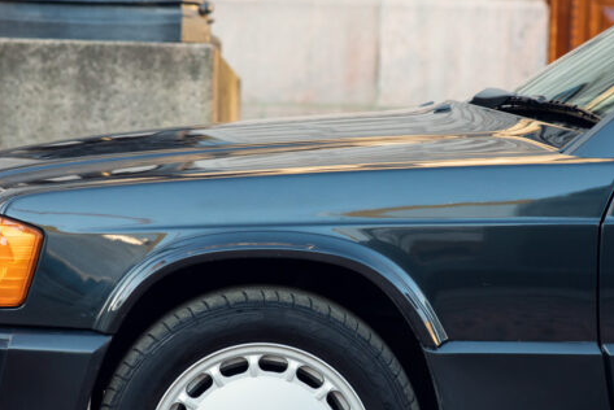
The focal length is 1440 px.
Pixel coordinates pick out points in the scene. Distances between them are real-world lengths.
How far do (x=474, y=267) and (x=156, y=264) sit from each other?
0.77 metres

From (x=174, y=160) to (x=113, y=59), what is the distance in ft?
8.94

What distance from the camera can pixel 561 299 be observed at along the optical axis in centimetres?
346

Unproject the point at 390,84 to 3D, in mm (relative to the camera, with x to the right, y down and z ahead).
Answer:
(611, -881, 10633)

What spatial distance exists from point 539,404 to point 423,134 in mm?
851

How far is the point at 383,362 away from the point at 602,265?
58 centimetres

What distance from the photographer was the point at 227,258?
3.53 m

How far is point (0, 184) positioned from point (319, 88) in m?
7.01

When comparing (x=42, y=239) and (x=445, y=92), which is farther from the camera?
(x=445, y=92)

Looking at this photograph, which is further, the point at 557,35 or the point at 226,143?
the point at 557,35

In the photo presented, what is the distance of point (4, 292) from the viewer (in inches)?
141

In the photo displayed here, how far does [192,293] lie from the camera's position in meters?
3.68

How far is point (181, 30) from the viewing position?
6466 mm

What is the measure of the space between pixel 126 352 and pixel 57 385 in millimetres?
202

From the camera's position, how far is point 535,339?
11.3ft

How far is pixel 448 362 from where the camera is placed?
347cm

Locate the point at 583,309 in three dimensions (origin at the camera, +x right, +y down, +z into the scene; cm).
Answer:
(66, 25, 346)

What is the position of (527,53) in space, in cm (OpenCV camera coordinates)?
(162, -111, 1065)

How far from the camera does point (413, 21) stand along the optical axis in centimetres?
1068

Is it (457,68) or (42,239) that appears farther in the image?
(457,68)

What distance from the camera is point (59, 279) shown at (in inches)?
139
